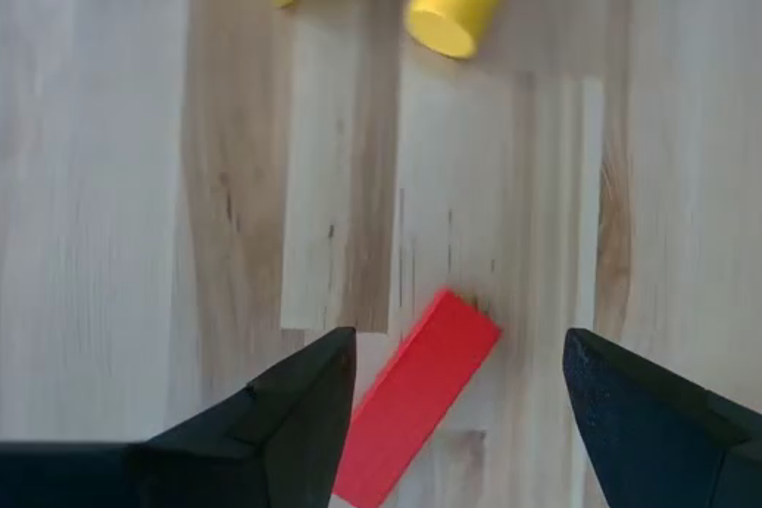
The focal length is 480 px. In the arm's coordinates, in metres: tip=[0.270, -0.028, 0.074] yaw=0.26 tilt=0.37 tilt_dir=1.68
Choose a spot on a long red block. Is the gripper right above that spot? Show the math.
Long red block: pixel (446, 346)
Where the gripper would land: (442, 323)
Offset right in the picture ≈ 0.002 m
Offset up in the picture ≈ -0.009 m
Picture right, in the arm's axes = (cos(yaw), sin(yaw)) = (cos(0.26), sin(0.26)) = (0.966, 0.257)
Picture up, in the arm's axes = (-sin(yaw), cos(yaw)) = (-0.257, 0.966)
Move = offset right * picture right + offset up * picture up = 0.002 * (0.966, 0.257) + (-0.009) * (-0.257, 0.966) = (0.004, -0.008) m
New position = tip + move = (0.270, -0.028) + (0.004, -0.008) = (0.274, -0.036) m
Distance to move = sqrt(0.004^2 + (-0.008)^2) = 0.009 m
Lined up (within 0.02 m)? 0.009 < 0.02, so yes
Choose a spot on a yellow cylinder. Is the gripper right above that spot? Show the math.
Yellow cylinder: pixel (446, 22)
Where the gripper would land: (442, 323)
Offset right in the picture ≈ 0.002 m
Offset up in the picture ≈ 0.111 m
Picture right, in the arm's axes = (cos(yaw), sin(yaw)) = (cos(0.26), sin(0.26)) = (0.966, 0.257)
Picture up, in the arm's axes = (-sin(yaw), cos(yaw)) = (-0.257, 0.966)
Move = offset right * picture right + offset up * picture up = 0.002 * (0.966, 0.257) + 0.111 * (-0.257, 0.966) = (-0.027, 0.108) m
New position = tip + move = (0.270, -0.028) + (-0.027, 0.108) = (0.243, 0.080) m
Distance to move = sqrt((-0.027)^2 + 0.108^2) = 0.111 m
Lined up (within 0.02 m)? 0.111 >= 0.02, so no
